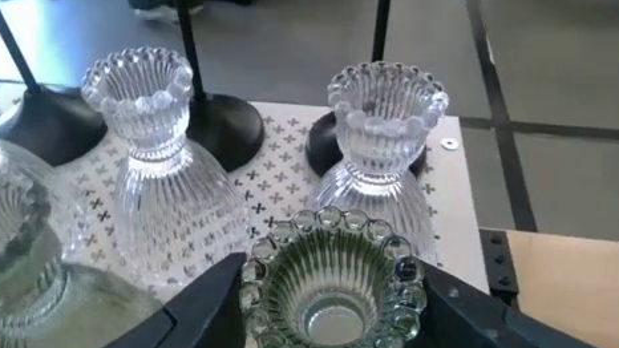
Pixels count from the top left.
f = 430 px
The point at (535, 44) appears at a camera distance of 2428 mm.
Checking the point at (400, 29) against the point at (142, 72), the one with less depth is the point at (142, 72).
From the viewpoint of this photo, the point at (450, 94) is 2084 mm away.
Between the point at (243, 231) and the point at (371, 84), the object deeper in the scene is the point at (243, 231).
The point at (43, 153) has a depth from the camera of 240 mm.
